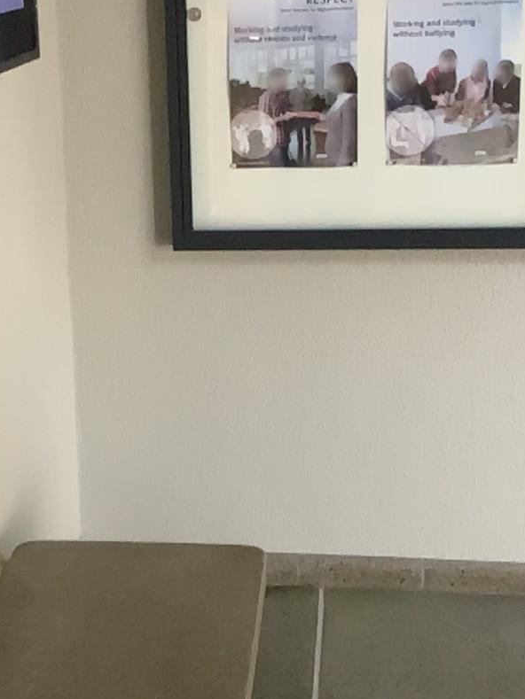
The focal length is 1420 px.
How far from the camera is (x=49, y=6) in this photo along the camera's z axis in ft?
10.8

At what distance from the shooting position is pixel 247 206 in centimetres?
339

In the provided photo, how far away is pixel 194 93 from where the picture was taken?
3.30 metres

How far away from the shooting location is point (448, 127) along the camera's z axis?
3303mm

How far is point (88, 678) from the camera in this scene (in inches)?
89.9

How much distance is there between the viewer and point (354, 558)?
362cm

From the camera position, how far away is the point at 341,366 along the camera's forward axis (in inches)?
138

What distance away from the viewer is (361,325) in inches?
136
